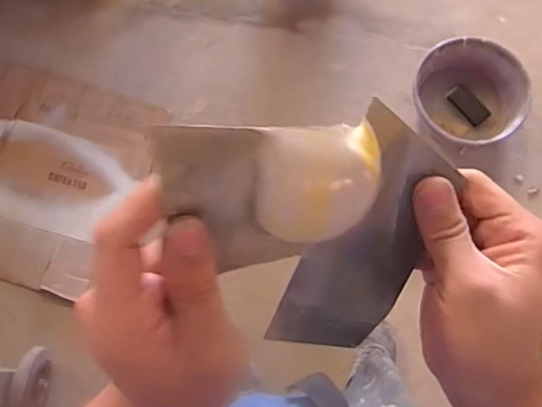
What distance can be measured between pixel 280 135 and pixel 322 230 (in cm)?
5.4

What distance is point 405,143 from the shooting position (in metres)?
0.275

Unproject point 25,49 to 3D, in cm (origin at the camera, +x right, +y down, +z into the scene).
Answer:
(-89.4, -56.0, 196.1)

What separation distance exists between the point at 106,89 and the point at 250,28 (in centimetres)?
54.6

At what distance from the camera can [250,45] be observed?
1.885 metres

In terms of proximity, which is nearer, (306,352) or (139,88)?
(306,352)

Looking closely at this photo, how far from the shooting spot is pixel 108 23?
197.2cm

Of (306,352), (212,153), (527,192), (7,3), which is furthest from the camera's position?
(7,3)

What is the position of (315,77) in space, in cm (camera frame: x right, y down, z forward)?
(15.0, -42.7, 182.8)

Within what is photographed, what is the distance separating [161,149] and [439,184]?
0.503ft

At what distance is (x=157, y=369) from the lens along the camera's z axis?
0.772 ft

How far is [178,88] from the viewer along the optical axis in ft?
5.818

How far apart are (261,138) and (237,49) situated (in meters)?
1.732

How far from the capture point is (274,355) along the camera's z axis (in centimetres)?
151.0

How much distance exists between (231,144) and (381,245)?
11.9 centimetres

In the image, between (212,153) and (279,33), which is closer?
(212,153)

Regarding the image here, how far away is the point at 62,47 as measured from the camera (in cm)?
197.8

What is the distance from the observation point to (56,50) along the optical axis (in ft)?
6.494

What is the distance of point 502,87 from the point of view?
1.701m

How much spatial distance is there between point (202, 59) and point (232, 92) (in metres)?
0.159

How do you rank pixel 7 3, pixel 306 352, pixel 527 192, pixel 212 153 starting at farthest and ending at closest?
pixel 7 3
pixel 527 192
pixel 306 352
pixel 212 153

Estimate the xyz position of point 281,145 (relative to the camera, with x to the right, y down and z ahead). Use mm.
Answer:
(5, -25, 232)
